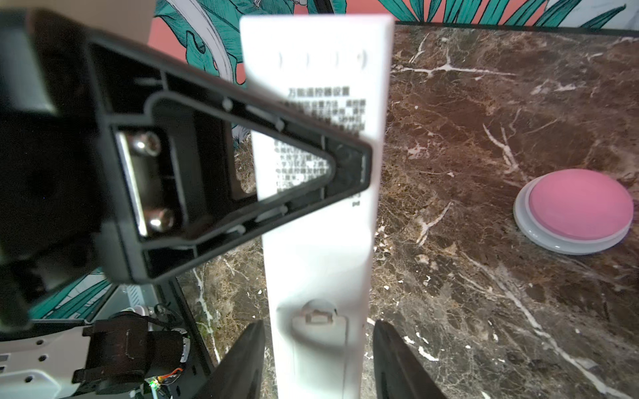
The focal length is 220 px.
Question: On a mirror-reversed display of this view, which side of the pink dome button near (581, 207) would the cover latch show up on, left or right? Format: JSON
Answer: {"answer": "right"}

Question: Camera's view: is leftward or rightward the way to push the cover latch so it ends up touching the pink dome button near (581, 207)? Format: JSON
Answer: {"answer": "rightward"}

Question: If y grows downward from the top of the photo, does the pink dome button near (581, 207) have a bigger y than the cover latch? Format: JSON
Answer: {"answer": "no"}

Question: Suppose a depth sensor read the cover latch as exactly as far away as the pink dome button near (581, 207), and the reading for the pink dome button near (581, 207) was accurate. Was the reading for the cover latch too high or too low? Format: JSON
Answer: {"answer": "too high"}

